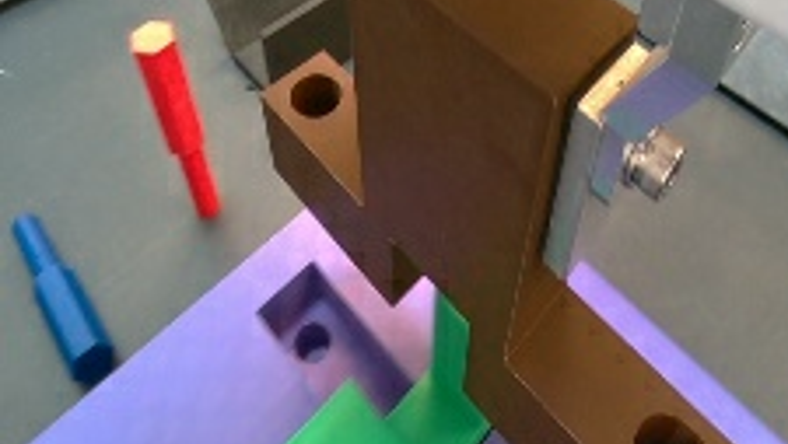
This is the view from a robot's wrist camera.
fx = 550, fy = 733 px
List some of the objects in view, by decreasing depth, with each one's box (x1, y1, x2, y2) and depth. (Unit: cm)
- blue peg: [11, 213, 116, 385]; 28.5 cm
- red peg: [130, 21, 221, 217]; 27.5 cm

